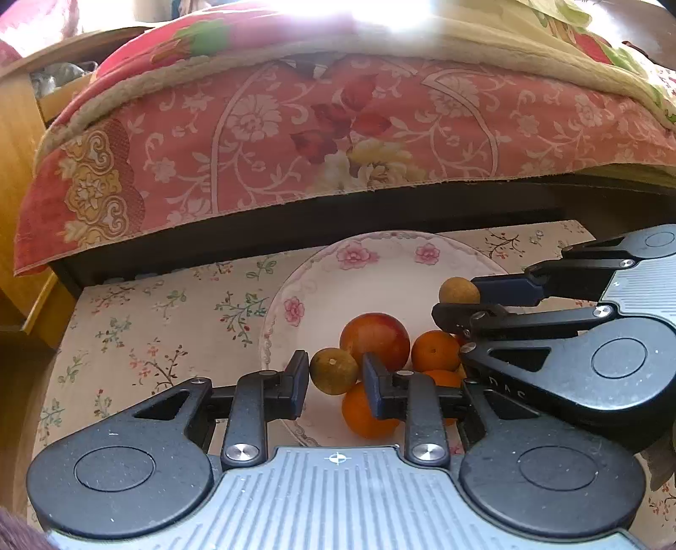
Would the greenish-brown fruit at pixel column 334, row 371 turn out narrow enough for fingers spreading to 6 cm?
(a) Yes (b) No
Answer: a
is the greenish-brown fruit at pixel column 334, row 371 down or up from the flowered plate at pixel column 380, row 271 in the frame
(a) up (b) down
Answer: b
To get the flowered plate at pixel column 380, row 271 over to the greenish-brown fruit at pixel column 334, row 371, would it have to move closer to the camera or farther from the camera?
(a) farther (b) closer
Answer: b
